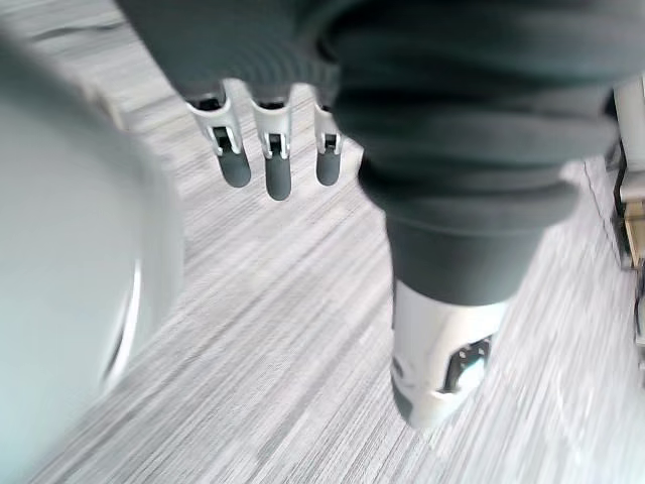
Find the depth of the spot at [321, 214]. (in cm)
About 77.8 cm.
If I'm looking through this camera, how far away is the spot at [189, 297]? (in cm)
About 57.6 cm.
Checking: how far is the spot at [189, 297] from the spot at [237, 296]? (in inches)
About 3.6 in.
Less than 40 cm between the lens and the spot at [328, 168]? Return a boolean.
True
